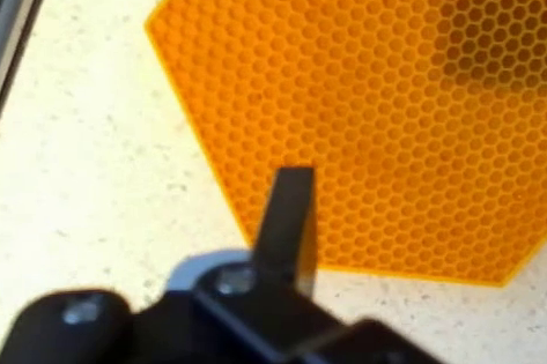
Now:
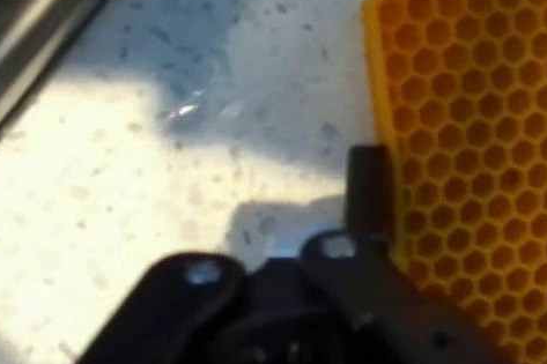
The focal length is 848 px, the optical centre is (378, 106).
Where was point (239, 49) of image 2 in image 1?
[93, 64]
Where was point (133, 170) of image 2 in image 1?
[61, 138]
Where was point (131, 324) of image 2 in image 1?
on the gripper
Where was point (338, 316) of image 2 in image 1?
on the gripper
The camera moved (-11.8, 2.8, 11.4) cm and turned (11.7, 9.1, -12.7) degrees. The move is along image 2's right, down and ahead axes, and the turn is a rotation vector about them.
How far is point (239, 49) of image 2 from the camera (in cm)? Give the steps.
In image 1: (93, 64)
Lens distortion: small
Corrected for the turn = (93, 64) rotated by (-11.7, -9.1, 12.7) degrees = (-69, 158)
Shift in x = -69 - 239 = -308 px
Pixels from centre = -69 - 378 = -447 px
Depth = (focal length * move right - pixels from centre * move ahead) / shift = (848 * (-11.8) - (-447) * 11.4) / (-308) = (-10006.4 - (-5095.8)) / (-308) = -4910.6 / (-308) = 15.9 cm
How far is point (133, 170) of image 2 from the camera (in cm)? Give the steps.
In image 1: (61, 138)
Lens distortion: small
Corrected for the turn = (61, 138) rotated by (-11.7, -9.1, 12.7) degrees = (-131, 229)
Shift in x = -131 - 133 = -264 px
Pixels from centre = -131 - 378 = -509 px
Depth = (focal length * move right - pixels from centre * move ahead) / shift = (848 * (-11.8) - (-509) * 11.4) / (-264) = (-10006.4 - (-5802.6)) / (-264) = -4203.8 / (-264) = 15.9 cm
